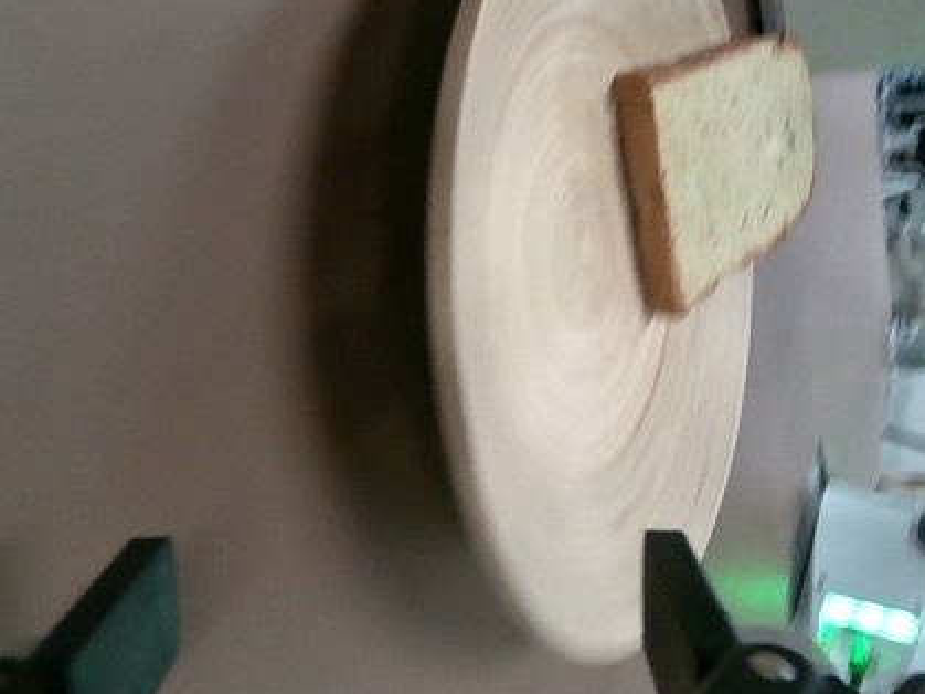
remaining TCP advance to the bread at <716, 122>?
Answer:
23.7 centimetres
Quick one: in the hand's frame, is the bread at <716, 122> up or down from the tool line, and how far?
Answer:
up: 9.2 centimetres
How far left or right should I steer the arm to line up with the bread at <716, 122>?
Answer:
right: 12.5 centimetres
